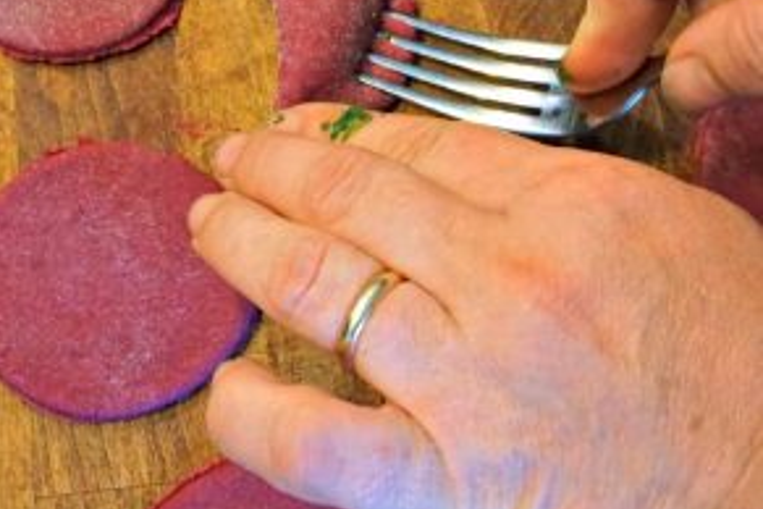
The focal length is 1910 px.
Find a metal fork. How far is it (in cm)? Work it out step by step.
Position in the image: (502, 82)
Endpoints: (368, 59), (635, 106)
Span in pixels = √((635 − 368)² + (106 − 59)²) = 271 px
Actual span ≈ 6.9 cm
Distance from the camera = focal length × actual span ÷ span in pixels = 1910 × 6.9 ÷ 271 = 48.6 cm
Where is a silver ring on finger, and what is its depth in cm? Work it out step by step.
Position in the image: (365, 313)
Endpoints: (342, 358), (386, 271)
Span in pixels = √((386 − 342)² + (358 − 271)²) = 97 px
Actual span ≈ 2.0 cm
Distance from the camera = focal length × actual span ÷ span in pixels = 1910 × 2.0 ÷ 97 = 39.4 cm
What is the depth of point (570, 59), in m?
0.475
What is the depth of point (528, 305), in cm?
40.1
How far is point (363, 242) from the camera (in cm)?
41.1
